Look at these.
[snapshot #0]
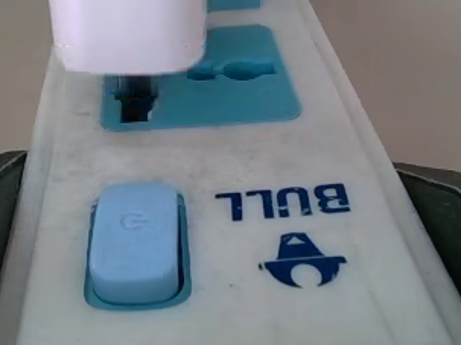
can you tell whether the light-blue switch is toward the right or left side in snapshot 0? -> Left.
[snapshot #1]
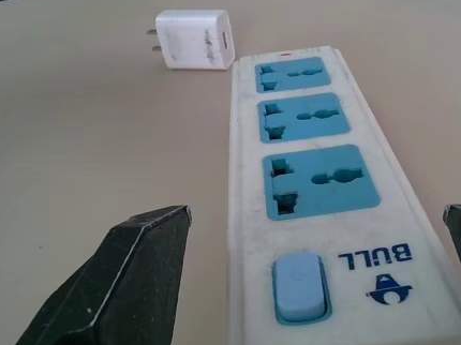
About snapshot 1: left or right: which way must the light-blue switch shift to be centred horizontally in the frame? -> Left.
